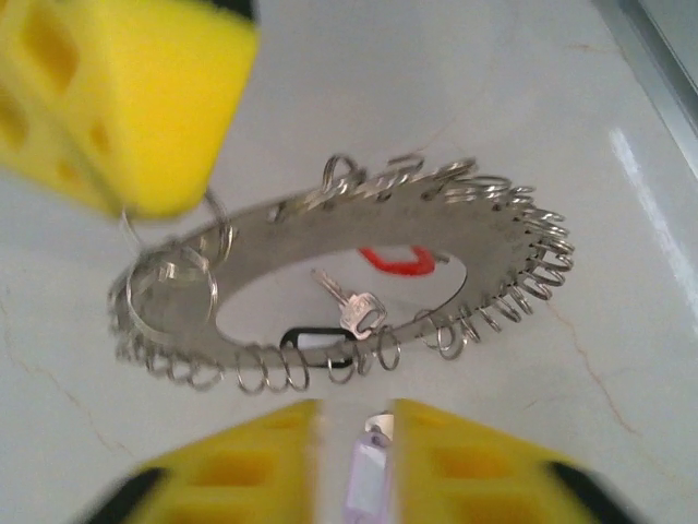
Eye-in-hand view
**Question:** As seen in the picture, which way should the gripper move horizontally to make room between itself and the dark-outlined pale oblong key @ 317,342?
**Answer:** Right

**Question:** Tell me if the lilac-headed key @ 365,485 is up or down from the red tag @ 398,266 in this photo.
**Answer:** Down

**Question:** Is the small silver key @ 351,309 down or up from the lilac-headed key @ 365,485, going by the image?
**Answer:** Up

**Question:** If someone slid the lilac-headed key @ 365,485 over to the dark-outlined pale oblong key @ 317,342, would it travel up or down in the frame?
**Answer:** Up

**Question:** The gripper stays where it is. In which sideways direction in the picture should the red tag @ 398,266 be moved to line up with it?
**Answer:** Left

